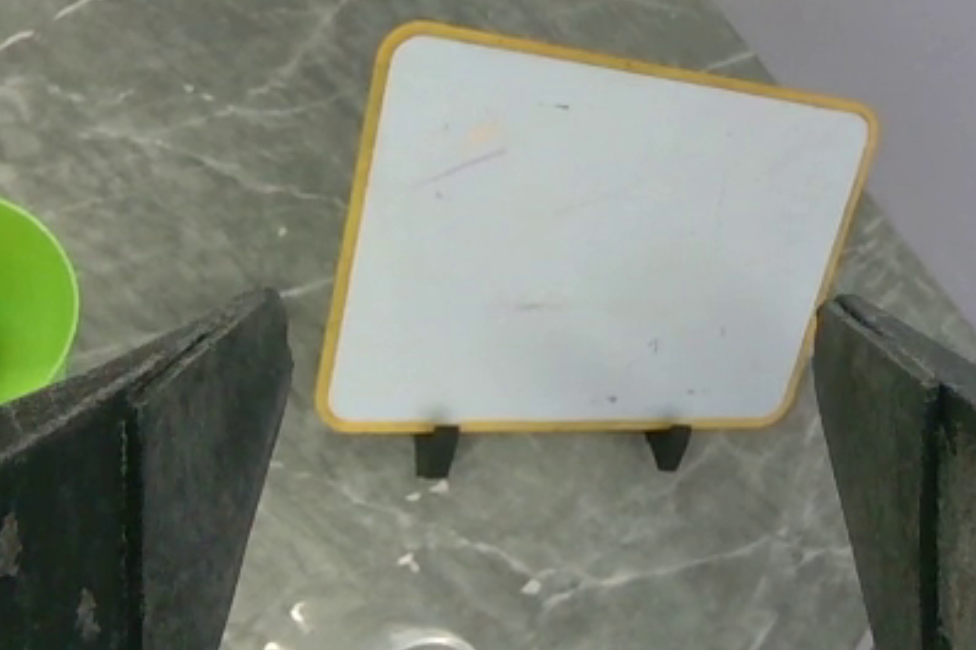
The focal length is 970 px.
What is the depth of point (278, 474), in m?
0.491
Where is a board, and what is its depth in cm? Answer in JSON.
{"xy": [594, 244], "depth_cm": 51.2}
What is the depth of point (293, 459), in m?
0.497
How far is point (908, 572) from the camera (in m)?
0.110
